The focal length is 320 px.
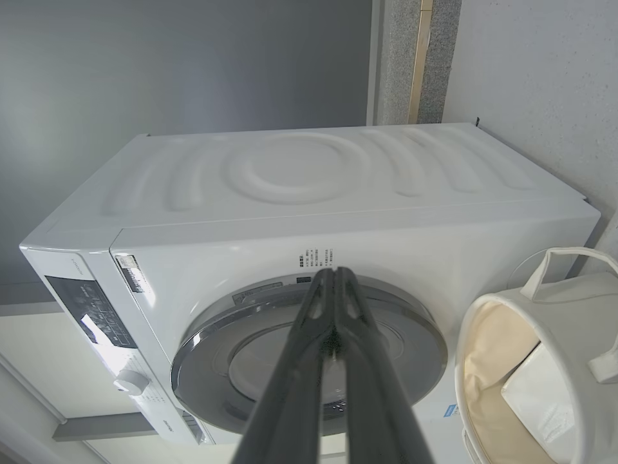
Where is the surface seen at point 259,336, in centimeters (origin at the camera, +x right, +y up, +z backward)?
(-7.7, -16.3, -50.1)

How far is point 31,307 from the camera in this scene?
4.147 ft

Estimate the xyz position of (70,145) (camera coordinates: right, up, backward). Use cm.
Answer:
(-90.8, 32.8, -125.6)

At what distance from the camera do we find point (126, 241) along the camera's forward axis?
43.7 cm

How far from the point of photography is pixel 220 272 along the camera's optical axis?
0.45 metres

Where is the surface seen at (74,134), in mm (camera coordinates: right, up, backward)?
(-879, 367, -1237)

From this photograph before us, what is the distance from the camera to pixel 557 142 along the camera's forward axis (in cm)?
54.6

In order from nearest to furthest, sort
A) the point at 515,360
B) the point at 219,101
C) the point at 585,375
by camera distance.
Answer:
1. the point at 585,375
2. the point at 515,360
3. the point at 219,101

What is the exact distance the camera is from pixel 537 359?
51.9 cm

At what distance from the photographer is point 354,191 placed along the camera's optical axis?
51.4cm

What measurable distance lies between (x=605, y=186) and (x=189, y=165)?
2.364 ft

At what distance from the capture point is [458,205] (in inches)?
18.44

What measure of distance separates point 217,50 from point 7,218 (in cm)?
112.6

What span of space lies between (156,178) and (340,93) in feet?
2.96

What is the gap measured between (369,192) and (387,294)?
0.545 feet

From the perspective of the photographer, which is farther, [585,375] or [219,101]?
[219,101]

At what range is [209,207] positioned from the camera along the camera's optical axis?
19.40 inches

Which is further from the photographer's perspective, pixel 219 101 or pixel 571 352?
pixel 219 101

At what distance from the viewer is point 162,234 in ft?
1.46

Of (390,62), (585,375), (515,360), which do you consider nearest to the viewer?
(585,375)

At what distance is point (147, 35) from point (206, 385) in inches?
45.35

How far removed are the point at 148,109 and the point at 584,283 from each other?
139.2 centimetres
